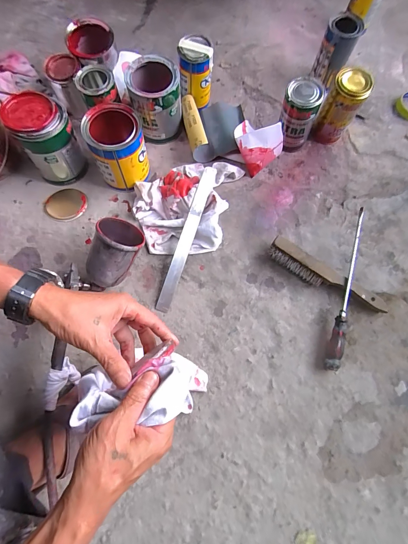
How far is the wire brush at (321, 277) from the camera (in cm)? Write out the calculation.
Edges: (272, 241), (386, 313)
Real size across the view ~ 26.3 cm
Size in the image = sqrt((386 - 272)**2 + (313 - 241)**2) = 135 px
Focal length ~ 290 px
Distance from the camera = focal length * real size / size in the image = 290 * 26.3 / 135 = 56.5 cm
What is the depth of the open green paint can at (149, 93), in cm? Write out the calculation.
Edges: (146, 55), (168, 141)
Real size across the view ~ 19.0 cm
Size in the image = sqrt((168 - 146)**2 + (141 - 55)**2) = 89 px
Distance from the camera = focal length * real size / size in the image = 290 * 19.0 / 89 = 61.9 cm
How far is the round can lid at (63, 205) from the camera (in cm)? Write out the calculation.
Edges: (43, 204), (87, 204)
Real size across the view ~ 9.1 cm
Size in the image = 87 - 43 = 44 px
Distance from the camera = focal length * real size / size in the image = 290 * 9.1 / 44 = 60.0 cm
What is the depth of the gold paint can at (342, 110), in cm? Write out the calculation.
Edges: (361, 68), (325, 144)
Real size across the view ~ 18.1 cm
Size in the image = sqrt((361 - 325)**2 + (144 - 68)**2) = 84 px
Distance from the camera = focal length * real size / size in the image = 290 * 18.1 / 84 = 62.5 cm
